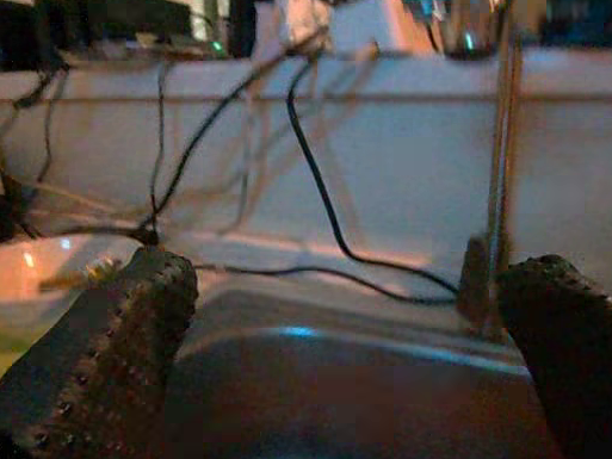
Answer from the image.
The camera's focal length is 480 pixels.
- farther one between point (461, 44) and point (567, 423): point (461, 44)
- farther from lens, point (158, 224) or point (424, 13): point (158, 224)
- d(point (158, 224), point (461, 44)): 480 mm
- straight-line distance point (424, 13) to point (567, 423): 188 mm
- direct distance point (583, 447)–point (272, 37): 491 mm
